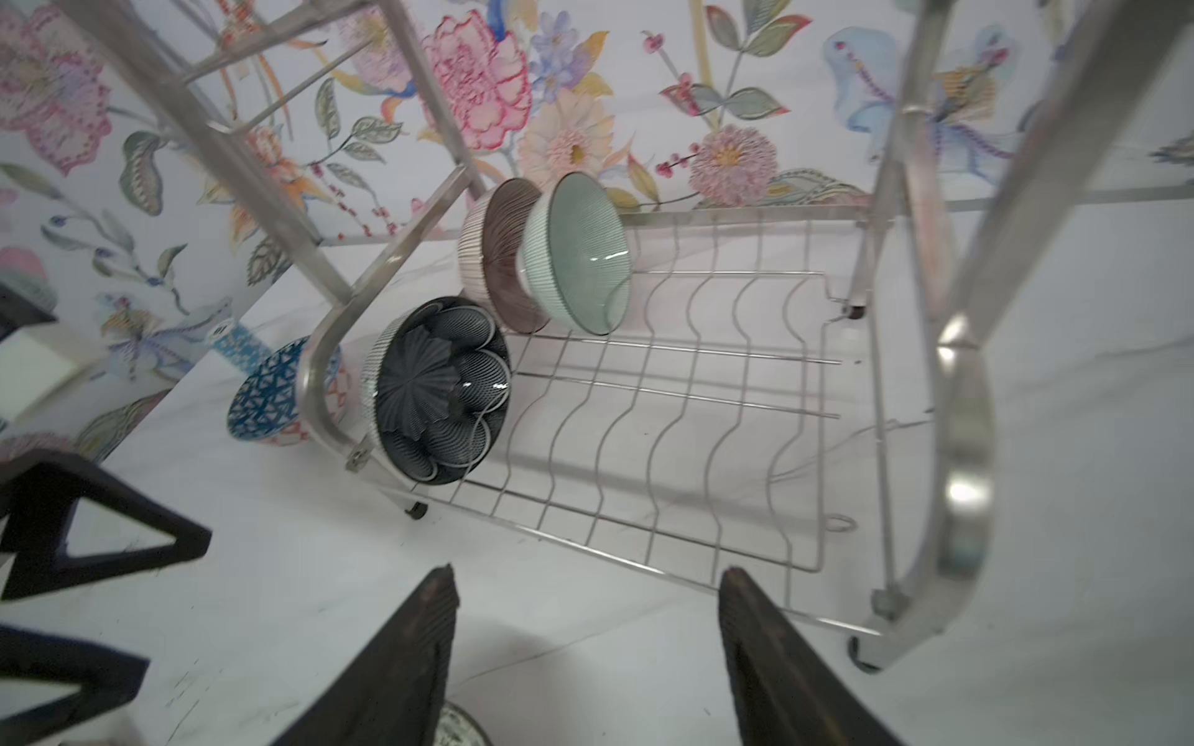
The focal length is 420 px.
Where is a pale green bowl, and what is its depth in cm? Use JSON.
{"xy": [582, 252], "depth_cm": 34.9}
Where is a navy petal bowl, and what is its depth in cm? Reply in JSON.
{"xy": [442, 393], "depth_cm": 31.5}
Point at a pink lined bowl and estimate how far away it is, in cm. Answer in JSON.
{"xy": [498, 258], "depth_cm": 30.8}
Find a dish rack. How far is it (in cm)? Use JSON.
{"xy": [962, 452], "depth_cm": 12.5}
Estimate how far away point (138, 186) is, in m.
0.57
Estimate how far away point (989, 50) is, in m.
0.34
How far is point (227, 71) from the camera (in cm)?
56.7
